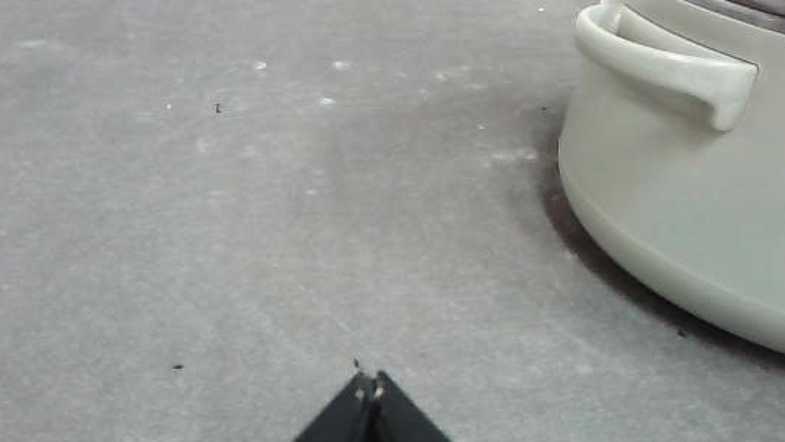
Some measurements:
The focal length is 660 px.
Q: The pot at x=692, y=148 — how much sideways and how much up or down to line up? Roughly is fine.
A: right: 12 centimeters; up: 2 centimeters
